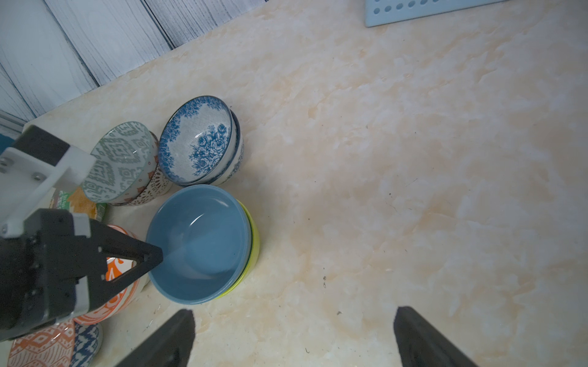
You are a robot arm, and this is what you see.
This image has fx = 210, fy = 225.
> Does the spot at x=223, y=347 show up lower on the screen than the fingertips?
yes
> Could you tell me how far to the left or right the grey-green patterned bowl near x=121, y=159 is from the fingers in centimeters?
left by 26.5 cm
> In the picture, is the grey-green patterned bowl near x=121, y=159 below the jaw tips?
no
